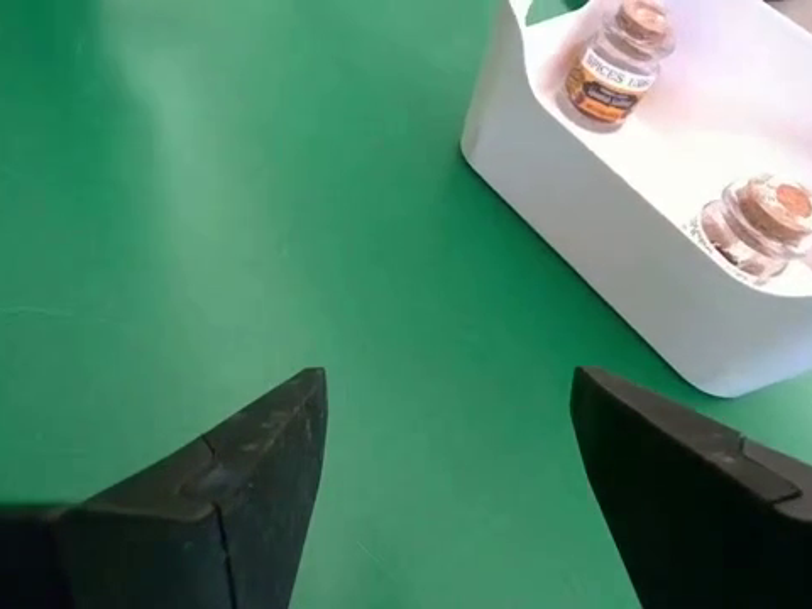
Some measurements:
TCP approach distance the spice jar at (618,66) (centimetres) ... 20.4
the spice jar at (618,66) vertical alignment error from the tool axis, hand camera (centimetres) ... up 7.3
the white tray at (760,104) distance along gripper axis (centimetres) ... 19.6
TCP correction for the white tray at (760,104) (centimetres) ... right 17.1; up 5.6
sideways alignment to the spice jar at (618,66) (centimetres) ... right 10.0
